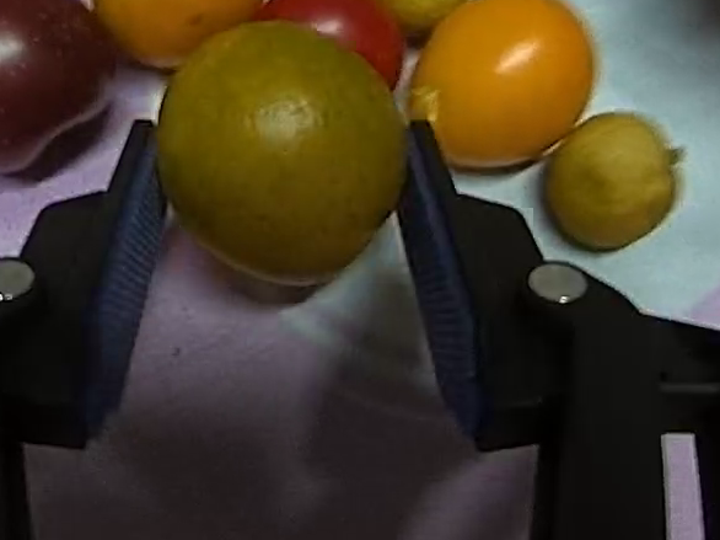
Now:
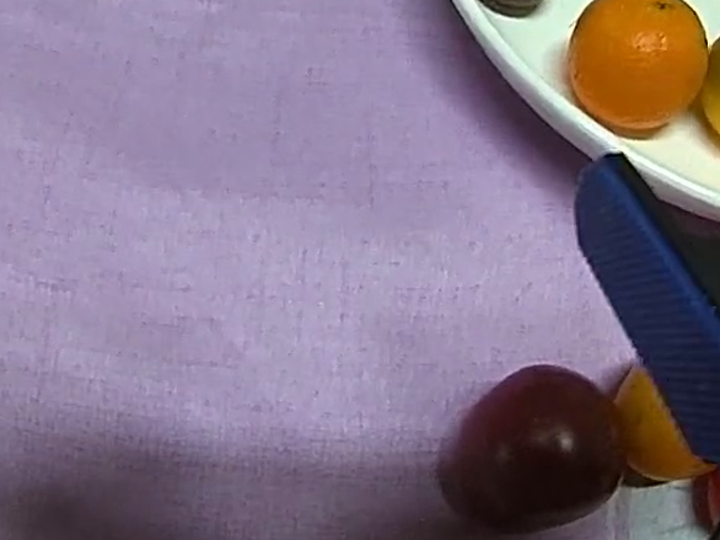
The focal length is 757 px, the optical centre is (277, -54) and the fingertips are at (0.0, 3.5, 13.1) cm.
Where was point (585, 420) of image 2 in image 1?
[35, 13]
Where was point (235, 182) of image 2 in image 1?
out of view
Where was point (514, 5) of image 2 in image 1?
out of view
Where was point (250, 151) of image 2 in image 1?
out of view
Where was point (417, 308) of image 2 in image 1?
out of view
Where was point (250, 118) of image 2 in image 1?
out of view
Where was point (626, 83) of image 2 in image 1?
out of view
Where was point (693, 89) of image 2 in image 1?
out of view
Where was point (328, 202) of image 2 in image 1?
out of view
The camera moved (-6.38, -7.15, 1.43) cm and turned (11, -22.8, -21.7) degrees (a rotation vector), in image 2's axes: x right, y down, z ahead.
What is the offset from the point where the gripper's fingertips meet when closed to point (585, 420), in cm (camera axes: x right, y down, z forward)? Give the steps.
Match in image 1: (35, 13)
Lens distortion: too large to triangulate
Estimated depth ≈ 12.5 cm
Right of the camera ≈ 6.4 cm
Down from the camera ≈ 9.8 cm
From the fingertips = (right, down, depth) - fingertips = (6.4, 9.8, 12.5) - (0.0, 3.5, 13.1) = (6.4, 6.3, -0.6) cm
Between the fingers? no
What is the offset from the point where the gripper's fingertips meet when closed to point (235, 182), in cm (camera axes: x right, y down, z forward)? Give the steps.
Match in image 1: out of view, so can't triangulate
Estimated depth ≈ 20.6 cm
Right of the camera ≈ -1.2 cm
Down from the camera ≈ 6.6 cm
From the fingertips = (right, down, depth) - fingertips = (-1.2, 6.6, 20.6) - (0.0, 3.5, 13.1) = (-1.2, 3.1, 7.5) cm
Between the fingers? no
